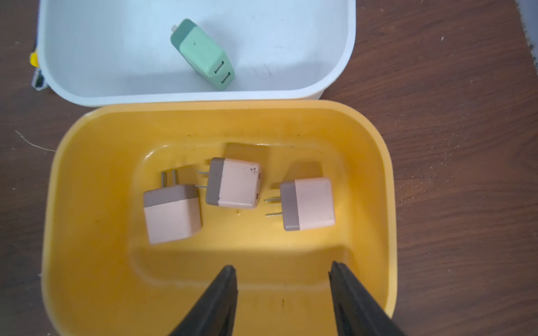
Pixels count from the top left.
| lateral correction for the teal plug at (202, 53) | left |
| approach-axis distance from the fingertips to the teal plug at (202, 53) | 13.5 cm |
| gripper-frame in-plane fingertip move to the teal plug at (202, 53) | 7.0 cm to the left, 10.0 cm up |
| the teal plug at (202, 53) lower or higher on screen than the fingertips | higher |
